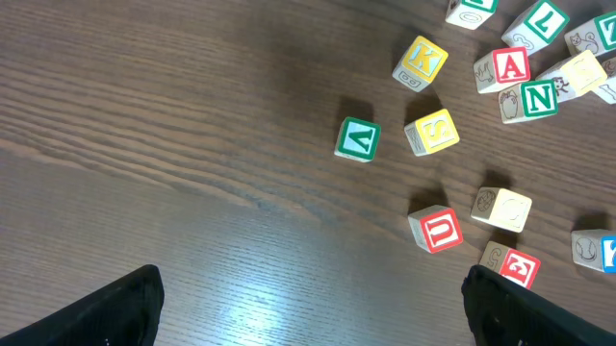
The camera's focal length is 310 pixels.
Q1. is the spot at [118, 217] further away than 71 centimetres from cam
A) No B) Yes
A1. A) No

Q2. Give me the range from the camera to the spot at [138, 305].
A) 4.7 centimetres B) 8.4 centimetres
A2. B) 8.4 centimetres

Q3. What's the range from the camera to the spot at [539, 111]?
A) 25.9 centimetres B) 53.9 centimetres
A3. A) 25.9 centimetres

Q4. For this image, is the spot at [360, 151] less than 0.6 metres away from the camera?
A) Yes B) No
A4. A) Yes

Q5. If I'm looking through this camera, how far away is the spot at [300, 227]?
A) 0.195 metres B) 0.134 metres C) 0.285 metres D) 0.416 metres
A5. C) 0.285 metres

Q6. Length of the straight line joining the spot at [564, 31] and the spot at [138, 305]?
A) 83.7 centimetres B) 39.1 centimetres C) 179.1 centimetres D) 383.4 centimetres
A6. B) 39.1 centimetres

